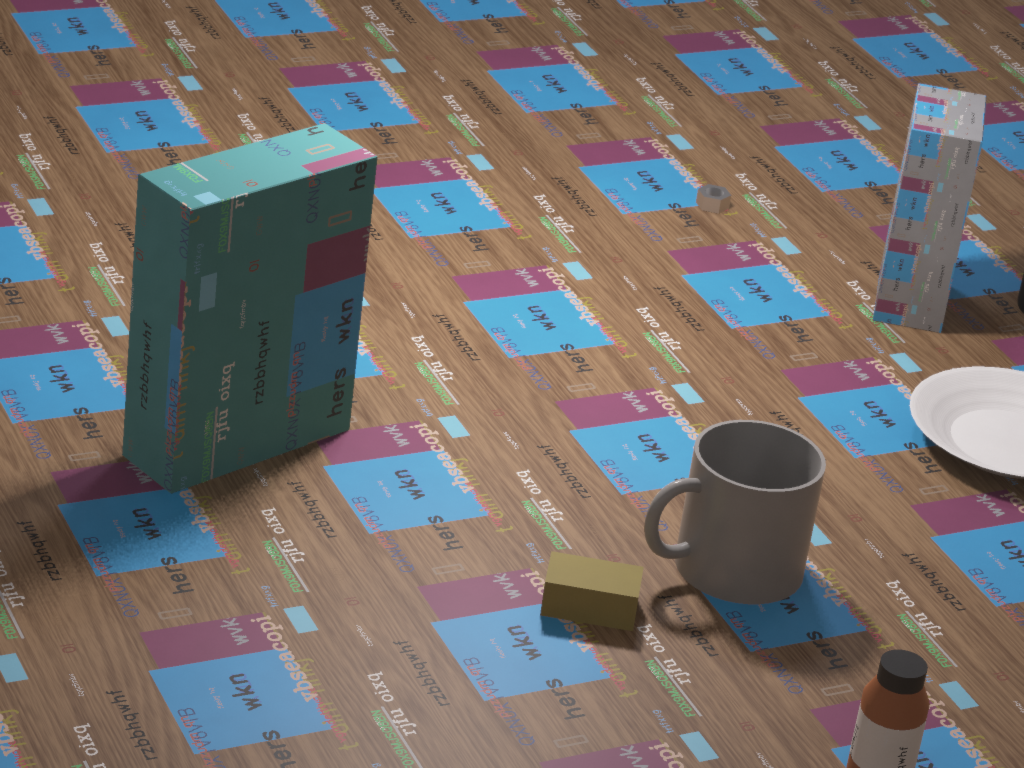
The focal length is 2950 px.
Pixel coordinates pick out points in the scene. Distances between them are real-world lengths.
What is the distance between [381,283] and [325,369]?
0.258 meters

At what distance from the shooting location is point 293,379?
211.1 cm

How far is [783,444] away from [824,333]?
331 mm

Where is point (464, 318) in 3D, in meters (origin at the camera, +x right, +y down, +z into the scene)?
(-0.038, -0.052, 2.343)

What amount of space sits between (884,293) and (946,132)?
15.1 cm

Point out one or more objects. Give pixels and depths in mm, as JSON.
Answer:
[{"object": "mug", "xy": [743, 521], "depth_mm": 2011}, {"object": "bottle", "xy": [891, 714], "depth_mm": 1847}]

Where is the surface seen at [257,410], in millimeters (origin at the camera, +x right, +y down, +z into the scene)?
(-181, 19, 2100)

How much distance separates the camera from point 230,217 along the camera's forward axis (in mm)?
1992

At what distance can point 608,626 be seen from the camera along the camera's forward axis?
6.568 feet

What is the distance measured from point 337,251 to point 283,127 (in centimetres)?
53.9

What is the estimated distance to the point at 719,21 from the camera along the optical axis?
2910 millimetres

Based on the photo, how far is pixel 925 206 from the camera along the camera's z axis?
235.9 cm

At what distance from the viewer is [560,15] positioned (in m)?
2.878

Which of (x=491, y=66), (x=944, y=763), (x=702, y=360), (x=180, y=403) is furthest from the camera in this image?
(x=491, y=66)

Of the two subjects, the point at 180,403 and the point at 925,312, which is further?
the point at 925,312

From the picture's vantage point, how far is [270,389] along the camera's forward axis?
2.099m

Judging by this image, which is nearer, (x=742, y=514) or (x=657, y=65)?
(x=742, y=514)

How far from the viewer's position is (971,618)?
2.062 metres
